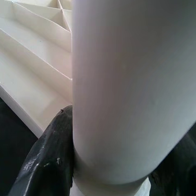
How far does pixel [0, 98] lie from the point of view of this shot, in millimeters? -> 163
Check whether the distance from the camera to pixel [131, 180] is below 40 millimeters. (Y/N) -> N.
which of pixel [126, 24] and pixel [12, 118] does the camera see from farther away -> pixel [12, 118]
